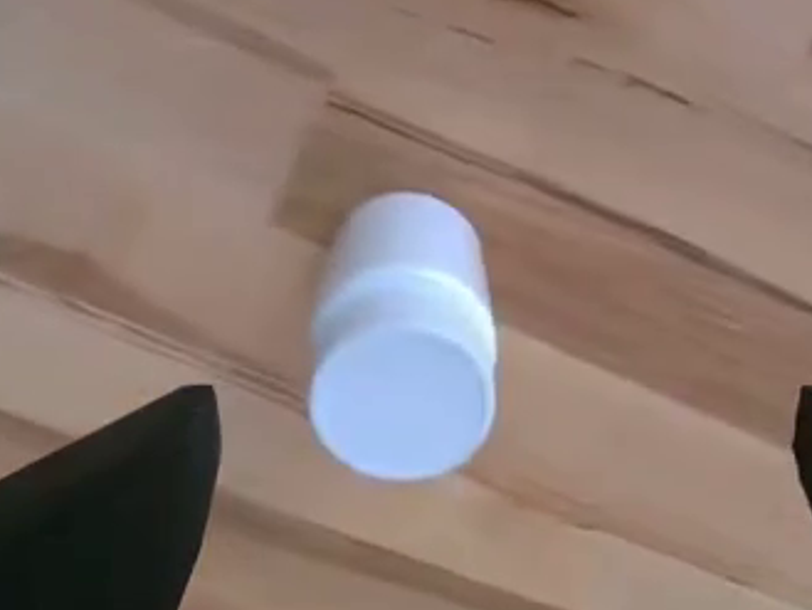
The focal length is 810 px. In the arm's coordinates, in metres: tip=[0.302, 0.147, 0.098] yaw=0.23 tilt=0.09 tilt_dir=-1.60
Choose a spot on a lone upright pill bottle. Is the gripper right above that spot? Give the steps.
Lone upright pill bottle: pixel (398, 337)
Spot straight below the gripper: (496, 167)
Error right in the image ≈ -0.021 m
Error up in the image ≈ -0.011 m
Image right, in the arm's axes = (cos(yaw), sin(yaw)) = (cos(0.23), sin(0.23)) = (0.974, 0.228)
Image up, in the arm's axes = (-sin(yaw), cos(yaw)) = (-0.228, 0.974)
Move = error right × image right + error up × image up = -0.021 × (0.974, 0.228) + (-0.011) × (-0.228, 0.974) = (-0.018, -0.016) m
New position = tip + move = (0.302, 0.147) + (-0.018, -0.016) = (0.284, 0.131) m
Distance to move = √((-0.018)² + (-0.016)²) = 0.024 m
Lined up (within 0.02 m)? 0.024 ≥ 0.02, so no
